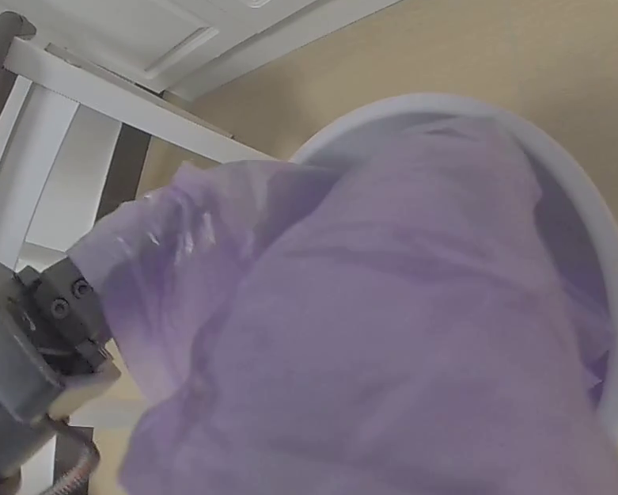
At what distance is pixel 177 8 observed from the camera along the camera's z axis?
1.933ft

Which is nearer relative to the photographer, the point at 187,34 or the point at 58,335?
the point at 58,335

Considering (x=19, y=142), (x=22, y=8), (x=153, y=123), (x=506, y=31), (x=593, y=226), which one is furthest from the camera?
(x=22, y=8)

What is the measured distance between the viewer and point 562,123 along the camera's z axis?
35.1 centimetres

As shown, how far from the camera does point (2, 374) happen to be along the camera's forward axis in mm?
92

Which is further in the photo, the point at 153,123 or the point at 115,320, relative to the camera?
the point at 153,123

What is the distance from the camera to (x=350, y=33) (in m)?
0.596

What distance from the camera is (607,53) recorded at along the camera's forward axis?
317 millimetres

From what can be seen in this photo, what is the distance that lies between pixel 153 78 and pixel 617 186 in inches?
34.96

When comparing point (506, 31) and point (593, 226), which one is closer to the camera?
point (593, 226)

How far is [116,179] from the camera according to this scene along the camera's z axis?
1062 mm

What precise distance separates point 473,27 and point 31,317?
1.708 feet

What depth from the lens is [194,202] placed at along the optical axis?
16.3 cm

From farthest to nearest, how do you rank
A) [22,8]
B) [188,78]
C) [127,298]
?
[188,78]
[22,8]
[127,298]

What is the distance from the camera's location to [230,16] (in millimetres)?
599

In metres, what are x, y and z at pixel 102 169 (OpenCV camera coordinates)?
(-0.555, -0.180, 1.032)

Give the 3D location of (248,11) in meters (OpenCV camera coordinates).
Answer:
(-0.104, -0.370, 0.581)

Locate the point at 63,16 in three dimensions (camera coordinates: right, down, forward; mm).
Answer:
(-485, -404, 632)

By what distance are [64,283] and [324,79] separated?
0.569 meters

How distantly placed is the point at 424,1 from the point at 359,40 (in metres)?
0.124

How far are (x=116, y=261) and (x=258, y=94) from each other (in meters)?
0.670

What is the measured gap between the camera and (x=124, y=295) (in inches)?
5.98

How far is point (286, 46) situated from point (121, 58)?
37.9cm
